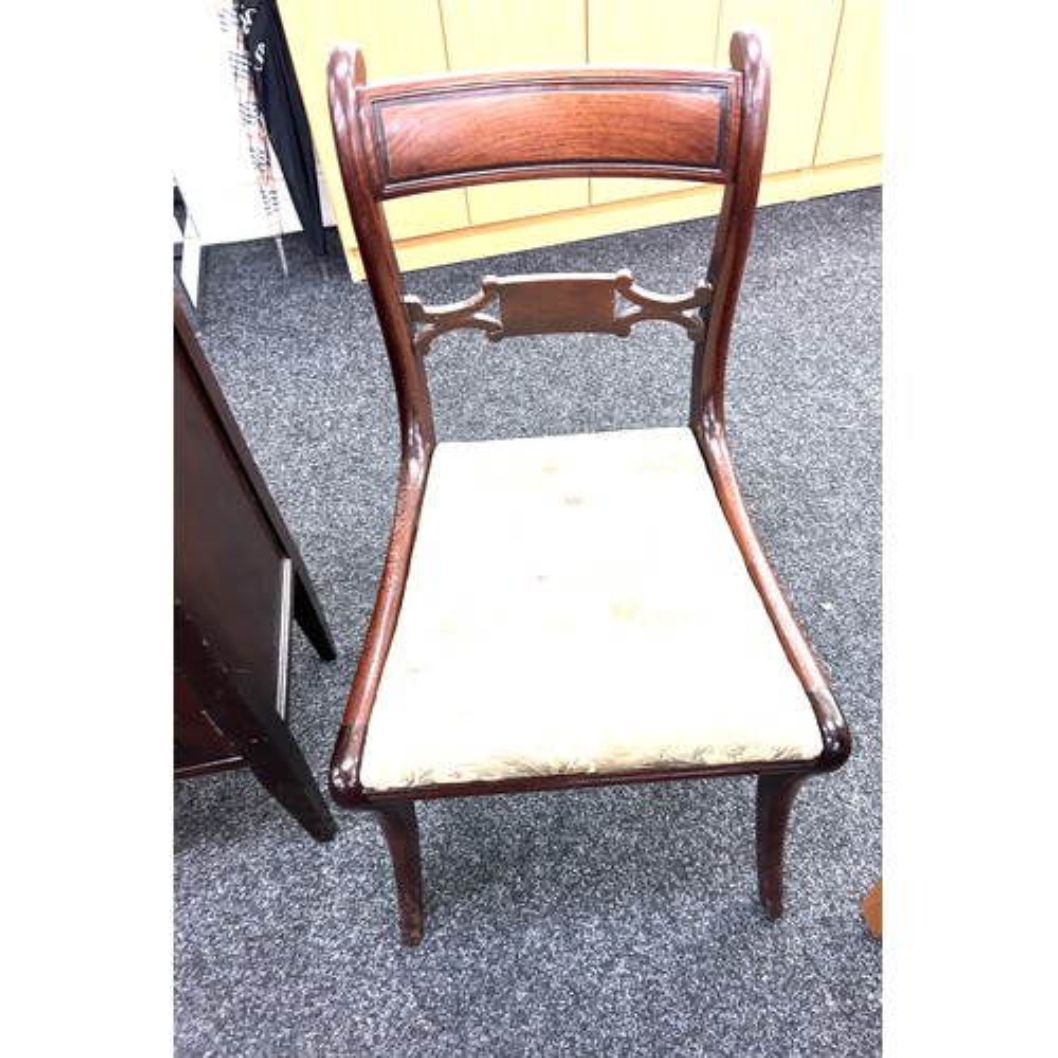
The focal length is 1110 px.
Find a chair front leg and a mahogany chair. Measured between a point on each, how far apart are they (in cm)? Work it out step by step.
Chair front leg: pixel (773, 834), depth ≈ 122.5 cm
Mahogany chair: pixel (570, 525), depth ≈ 119.4 cm
Offset across the image ≈ 40.7 cm
Depth offset = 122.5 - 119.4 = 3.1 cm
Distance = √(offset across the image² + depth offset²) = √(40.7² + 3.1²) = 40.8 cm
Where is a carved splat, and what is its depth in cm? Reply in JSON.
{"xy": [557, 307], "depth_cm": 120.0}
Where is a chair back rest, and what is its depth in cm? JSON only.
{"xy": [549, 149], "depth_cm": 113.5}
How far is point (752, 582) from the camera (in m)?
1.144
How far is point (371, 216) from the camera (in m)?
1.116
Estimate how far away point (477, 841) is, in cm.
142.1
